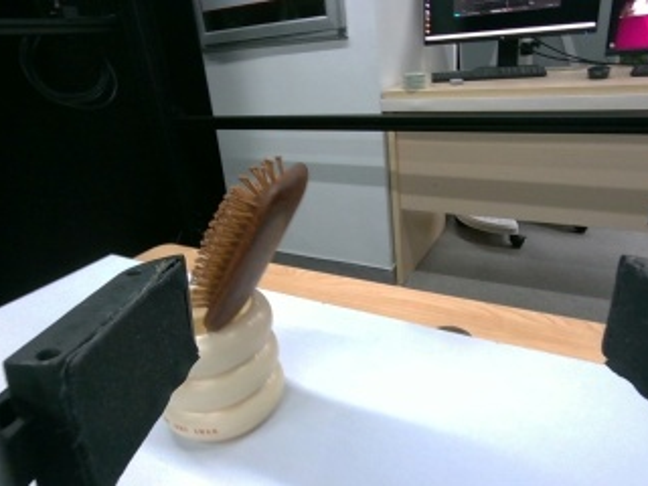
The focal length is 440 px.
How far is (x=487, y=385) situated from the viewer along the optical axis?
0.368m

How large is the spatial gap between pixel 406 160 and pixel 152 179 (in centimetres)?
93.2

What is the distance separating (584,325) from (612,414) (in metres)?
0.152

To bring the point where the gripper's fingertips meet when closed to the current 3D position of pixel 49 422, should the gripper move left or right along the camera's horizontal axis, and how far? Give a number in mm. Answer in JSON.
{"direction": "left", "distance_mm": 55}

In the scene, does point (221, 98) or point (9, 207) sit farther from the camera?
point (221, 98)

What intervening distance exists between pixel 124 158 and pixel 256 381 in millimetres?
1458

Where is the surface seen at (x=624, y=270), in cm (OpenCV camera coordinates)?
(5.9, 0.5, 8.2)

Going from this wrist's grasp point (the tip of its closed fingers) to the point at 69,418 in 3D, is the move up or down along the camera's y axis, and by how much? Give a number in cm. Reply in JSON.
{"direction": "down", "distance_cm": 1.7}

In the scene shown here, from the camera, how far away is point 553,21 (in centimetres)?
143.0

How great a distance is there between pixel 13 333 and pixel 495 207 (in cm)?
130.1

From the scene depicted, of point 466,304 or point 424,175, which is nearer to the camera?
point 466,304

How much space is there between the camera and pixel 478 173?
139.3 centimetres

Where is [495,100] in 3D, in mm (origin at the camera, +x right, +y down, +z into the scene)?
(483, -403, 1204)

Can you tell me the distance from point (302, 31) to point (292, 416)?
138.1 centimetres

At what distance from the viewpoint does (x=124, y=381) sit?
7.3 centimetres

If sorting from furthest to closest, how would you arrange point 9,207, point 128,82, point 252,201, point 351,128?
point 128,82
point 9,207
point 351,128
point 252,201

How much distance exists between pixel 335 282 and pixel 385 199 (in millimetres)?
1018

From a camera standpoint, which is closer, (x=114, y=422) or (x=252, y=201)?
(x=114, y=422)

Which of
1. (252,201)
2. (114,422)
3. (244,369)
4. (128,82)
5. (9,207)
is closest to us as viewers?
(114,422)

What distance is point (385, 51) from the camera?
1418 millimetres

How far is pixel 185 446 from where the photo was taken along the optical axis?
0.356 metres

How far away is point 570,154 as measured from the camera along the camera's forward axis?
1.224m

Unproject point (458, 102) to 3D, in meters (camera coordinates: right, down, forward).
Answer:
(0.393, -0.411, 1.254)

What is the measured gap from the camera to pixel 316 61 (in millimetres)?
1485

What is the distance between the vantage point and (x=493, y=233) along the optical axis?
2014 millimetres

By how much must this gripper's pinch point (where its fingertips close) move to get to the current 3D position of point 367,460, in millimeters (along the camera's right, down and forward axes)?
(15, 153, 208)

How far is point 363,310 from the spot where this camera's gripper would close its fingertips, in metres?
0.425
